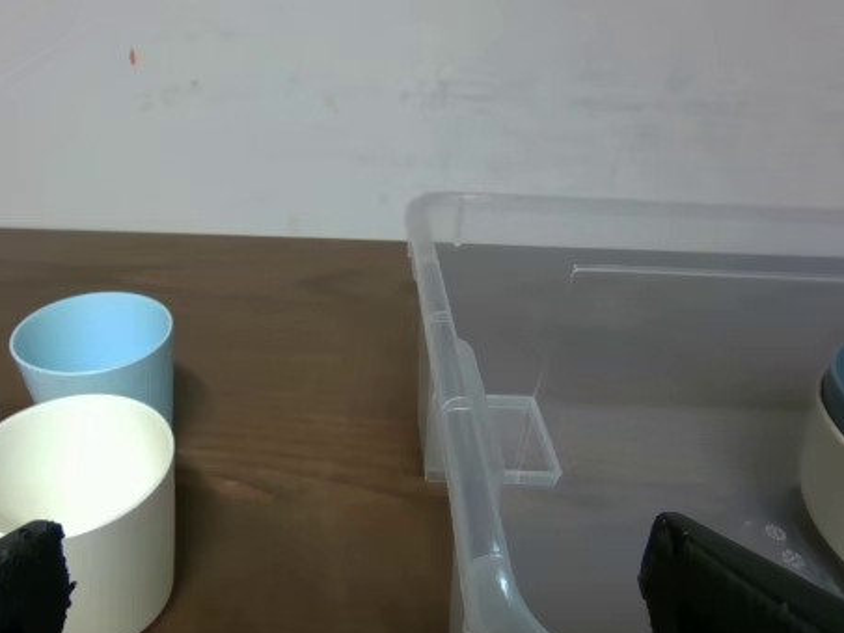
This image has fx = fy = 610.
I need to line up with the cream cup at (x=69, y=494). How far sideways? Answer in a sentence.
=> The sideways correction needed to align the end effector with the cream cup at (x=69, y=494) is 121 millimeters left.
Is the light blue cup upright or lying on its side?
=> Upright.
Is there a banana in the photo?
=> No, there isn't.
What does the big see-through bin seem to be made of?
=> It seems to be made of clear plastic.
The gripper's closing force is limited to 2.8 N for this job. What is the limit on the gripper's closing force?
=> The closing force is limited to 2.8 N.
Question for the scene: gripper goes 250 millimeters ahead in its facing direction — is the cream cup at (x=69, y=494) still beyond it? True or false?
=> false
